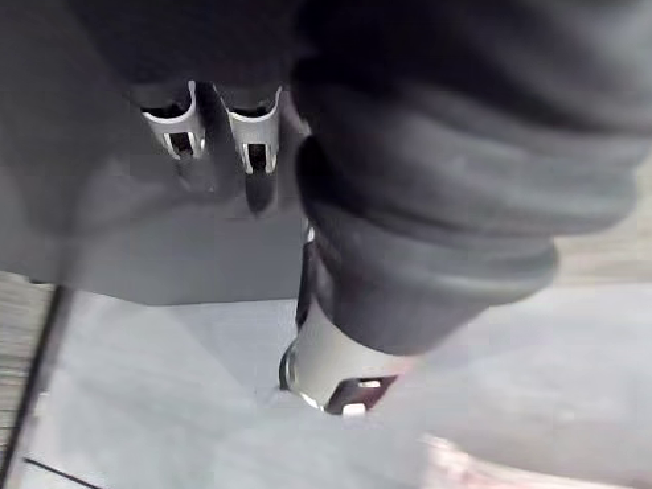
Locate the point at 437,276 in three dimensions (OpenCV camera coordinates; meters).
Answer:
(0.017, 0.005, 0.062)

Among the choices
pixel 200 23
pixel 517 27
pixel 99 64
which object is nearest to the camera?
pixel 517 27

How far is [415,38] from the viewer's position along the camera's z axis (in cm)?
4.4

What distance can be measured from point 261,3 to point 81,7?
0.126ft

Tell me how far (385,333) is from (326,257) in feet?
0.069

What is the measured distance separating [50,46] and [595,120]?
0.363 feet

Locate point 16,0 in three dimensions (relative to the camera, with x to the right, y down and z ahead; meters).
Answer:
(-0.064, -0.050, 0.081)

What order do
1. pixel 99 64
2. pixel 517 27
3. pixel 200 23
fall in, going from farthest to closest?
pixel 99 64 → pixel 200 23 → pixel 517 27

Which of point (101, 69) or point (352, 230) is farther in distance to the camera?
point (101, 69)

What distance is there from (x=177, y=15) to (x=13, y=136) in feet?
0.300

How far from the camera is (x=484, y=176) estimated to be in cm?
5.3

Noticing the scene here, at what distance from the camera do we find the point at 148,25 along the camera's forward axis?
0.250 feet

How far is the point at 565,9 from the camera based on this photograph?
0.042m

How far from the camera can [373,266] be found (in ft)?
0.209

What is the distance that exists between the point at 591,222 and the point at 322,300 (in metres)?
0.047

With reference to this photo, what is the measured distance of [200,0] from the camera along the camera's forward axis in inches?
2.74

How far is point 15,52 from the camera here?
9.5 centimetres

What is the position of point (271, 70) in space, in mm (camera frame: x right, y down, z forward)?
(-12, -38, 87)

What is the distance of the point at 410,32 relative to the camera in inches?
1.75

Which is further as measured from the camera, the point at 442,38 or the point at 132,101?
the point at 132,101

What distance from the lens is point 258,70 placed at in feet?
0.284

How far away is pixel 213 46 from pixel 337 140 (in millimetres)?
42

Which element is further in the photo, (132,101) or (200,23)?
(132,101)
